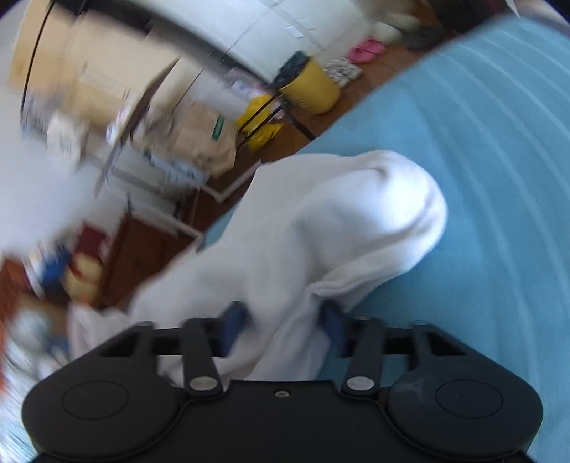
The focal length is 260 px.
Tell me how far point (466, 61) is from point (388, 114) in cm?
8.5

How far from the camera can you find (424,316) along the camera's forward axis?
0.373ft

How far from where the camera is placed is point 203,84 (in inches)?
52.35

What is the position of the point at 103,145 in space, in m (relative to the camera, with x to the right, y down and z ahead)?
(-1.282, -0.739, 1.496)

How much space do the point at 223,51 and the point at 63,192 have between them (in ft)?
4.059

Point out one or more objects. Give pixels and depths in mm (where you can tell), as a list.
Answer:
- bed [481,150]: 109 mm
- crumpled white garment [321,228]

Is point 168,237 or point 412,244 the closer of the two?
point 412,244

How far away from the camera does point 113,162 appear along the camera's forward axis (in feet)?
3.204

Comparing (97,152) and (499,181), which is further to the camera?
(97,152)

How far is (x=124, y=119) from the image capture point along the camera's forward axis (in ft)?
2.990

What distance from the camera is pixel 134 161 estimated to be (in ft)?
4.979

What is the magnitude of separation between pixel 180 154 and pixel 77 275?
2.523 ft

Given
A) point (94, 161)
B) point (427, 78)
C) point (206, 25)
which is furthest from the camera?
point (94, 161)

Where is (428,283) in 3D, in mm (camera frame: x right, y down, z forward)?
(73, 18, 118)

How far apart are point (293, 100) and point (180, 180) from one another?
771mm

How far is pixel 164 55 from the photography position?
3.753 feet

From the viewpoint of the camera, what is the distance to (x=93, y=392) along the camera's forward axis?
0.044 meters

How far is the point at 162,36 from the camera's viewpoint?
101.8 cm
